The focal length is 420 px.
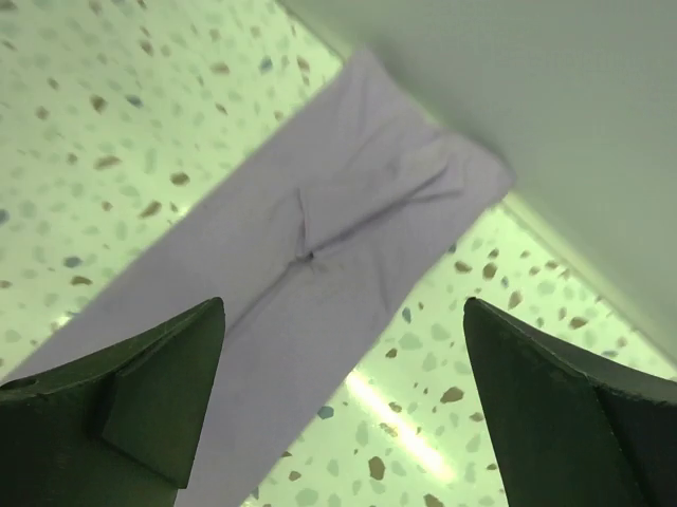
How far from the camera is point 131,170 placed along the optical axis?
1.457 feet

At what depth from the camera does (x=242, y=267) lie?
427 mm

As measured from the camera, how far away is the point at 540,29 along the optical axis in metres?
0.314

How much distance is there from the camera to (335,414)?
0.403 meters

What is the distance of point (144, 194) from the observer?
43.9 centimetres

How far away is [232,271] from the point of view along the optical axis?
0.426 m

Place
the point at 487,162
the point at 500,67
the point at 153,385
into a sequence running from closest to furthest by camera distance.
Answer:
the point at 153,385 → the point at 500,67 → the point at 487,162

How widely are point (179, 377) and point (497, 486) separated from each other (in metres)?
0.396

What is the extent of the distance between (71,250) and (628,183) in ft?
1.727

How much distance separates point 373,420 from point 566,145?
31.4cm

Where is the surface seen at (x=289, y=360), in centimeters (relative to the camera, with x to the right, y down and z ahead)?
(-5.7, 9.9, 41.1)

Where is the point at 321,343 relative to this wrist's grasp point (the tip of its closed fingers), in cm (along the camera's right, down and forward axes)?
(-2.5, 6.6, 26.8)

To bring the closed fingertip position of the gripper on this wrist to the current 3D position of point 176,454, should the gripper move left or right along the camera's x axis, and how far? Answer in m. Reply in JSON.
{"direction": "left", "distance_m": 0.044}

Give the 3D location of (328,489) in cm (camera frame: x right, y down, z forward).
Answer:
(-1.7, 21.5, 38.7)

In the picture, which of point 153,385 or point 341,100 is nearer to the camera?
point 153,385

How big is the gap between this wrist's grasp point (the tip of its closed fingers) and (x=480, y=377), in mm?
51

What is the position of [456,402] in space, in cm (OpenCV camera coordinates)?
(11.0, 14.4, 41.7)

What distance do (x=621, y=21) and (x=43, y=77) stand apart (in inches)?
21.88

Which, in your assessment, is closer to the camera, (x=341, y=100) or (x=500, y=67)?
(x=500, y=67)

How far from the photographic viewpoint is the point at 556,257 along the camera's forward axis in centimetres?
46.6

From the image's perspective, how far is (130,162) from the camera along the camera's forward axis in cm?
44.6

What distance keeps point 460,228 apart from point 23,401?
0.433 meters

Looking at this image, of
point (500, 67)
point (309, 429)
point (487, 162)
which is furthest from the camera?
point (487, 162)

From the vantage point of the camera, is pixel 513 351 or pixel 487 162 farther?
pixel 487 162

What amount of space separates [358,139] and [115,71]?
0.289 metres

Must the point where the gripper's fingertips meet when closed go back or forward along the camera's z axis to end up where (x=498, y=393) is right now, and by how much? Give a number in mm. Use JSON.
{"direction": "back", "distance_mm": 30}

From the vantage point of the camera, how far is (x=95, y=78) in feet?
1.531
